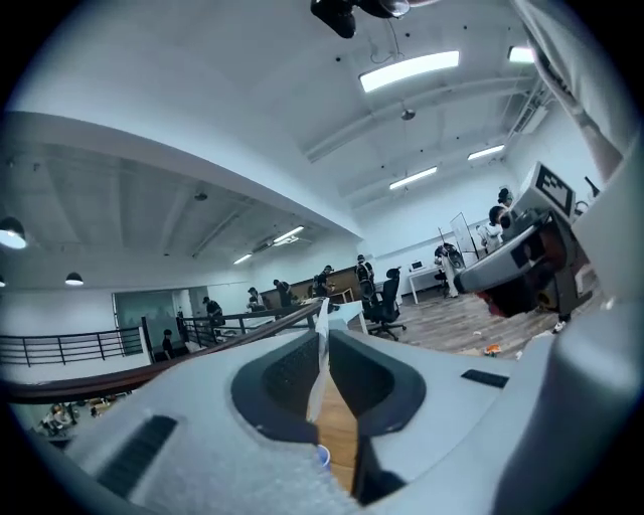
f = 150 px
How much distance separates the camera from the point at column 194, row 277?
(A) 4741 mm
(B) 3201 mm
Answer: A
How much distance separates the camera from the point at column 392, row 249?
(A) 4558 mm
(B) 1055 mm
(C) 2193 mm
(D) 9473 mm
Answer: A
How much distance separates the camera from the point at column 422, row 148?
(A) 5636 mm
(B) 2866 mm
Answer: B
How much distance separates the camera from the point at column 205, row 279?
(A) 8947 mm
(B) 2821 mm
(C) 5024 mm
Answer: C
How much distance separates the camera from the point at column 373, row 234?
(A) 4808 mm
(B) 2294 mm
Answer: A
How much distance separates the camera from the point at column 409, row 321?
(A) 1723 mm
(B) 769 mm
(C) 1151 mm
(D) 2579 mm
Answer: D
